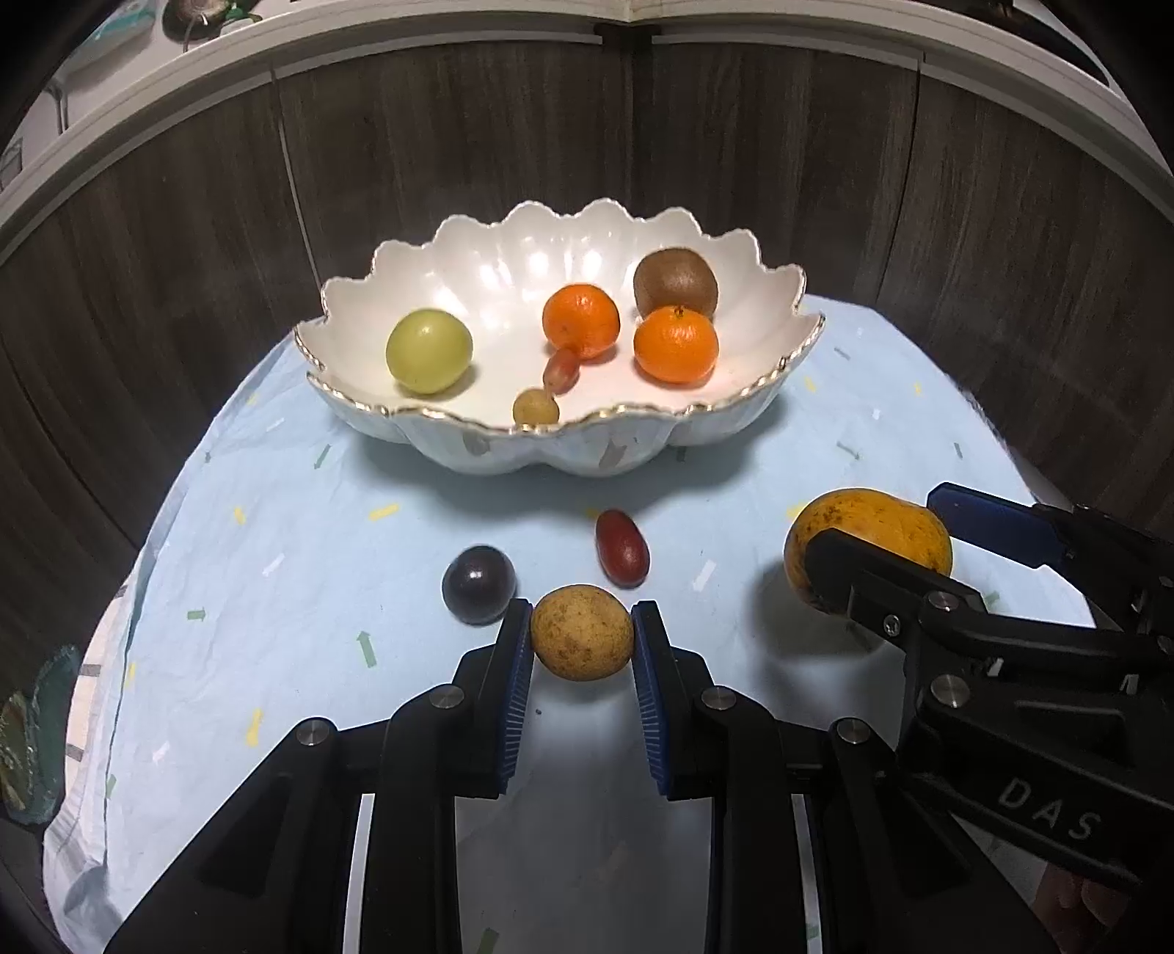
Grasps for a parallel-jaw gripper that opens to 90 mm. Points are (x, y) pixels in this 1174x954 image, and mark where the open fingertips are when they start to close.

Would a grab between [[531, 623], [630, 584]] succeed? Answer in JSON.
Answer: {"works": false, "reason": "finger_hits_object"}

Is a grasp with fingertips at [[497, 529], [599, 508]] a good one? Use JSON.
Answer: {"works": false, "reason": "slips"}

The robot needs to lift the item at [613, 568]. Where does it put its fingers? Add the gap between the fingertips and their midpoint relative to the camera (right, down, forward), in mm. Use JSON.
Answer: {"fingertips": [[571, 567], [663, 537]], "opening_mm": 40, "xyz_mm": [15, 21, 177]}

